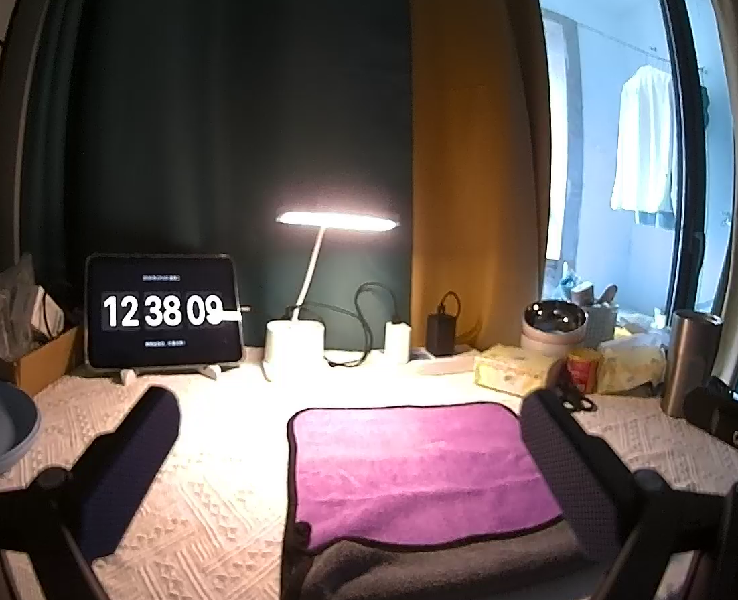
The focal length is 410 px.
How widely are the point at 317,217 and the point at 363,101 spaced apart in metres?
0.263

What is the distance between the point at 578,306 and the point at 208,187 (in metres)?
0.683

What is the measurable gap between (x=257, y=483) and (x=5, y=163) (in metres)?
0.616

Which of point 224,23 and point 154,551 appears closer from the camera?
point 154,551

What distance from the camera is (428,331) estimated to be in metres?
0.705

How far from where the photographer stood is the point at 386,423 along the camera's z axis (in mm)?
504

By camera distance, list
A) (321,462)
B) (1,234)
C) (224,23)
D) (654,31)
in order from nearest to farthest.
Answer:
(321,462)
(1,234)
(224,23)
(654,31)

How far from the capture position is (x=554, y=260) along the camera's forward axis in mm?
2438

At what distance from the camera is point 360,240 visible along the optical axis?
681mm

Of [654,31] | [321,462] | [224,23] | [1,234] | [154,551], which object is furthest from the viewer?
[654,31]

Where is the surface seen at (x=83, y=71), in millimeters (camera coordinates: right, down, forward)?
(-486, -387, 492)

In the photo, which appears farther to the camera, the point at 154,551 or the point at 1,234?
the point at 1,234

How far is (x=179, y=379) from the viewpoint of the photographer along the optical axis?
55.6 centimetres

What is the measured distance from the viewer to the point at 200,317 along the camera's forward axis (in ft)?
1.986

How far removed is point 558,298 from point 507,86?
41.8 cm

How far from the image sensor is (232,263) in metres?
0.656

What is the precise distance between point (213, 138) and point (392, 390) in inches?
19.53

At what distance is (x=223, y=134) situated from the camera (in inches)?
23.85

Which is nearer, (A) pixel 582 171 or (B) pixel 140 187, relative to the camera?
(B) pixel 140 187

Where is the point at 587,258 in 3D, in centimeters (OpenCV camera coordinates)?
(144.5, -25.6, 242.0)

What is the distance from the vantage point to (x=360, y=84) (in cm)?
61.1

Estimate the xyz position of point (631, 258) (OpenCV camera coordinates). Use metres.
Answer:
(1.824, -0.255, 2.406)

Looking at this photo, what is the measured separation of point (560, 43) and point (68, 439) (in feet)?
9.820
